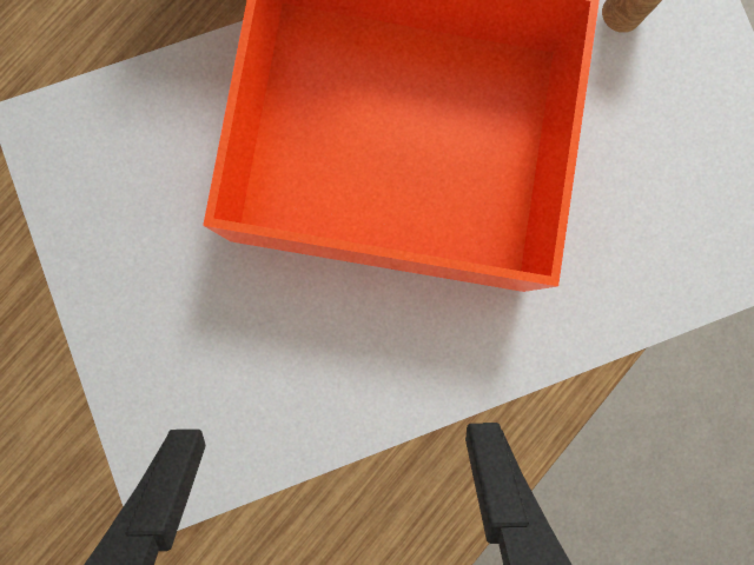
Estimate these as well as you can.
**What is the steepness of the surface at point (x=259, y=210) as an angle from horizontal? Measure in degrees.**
0

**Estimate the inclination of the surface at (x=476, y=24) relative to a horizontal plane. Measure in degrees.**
90

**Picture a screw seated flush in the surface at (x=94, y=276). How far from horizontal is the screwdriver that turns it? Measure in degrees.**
90

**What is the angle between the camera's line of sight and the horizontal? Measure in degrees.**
86

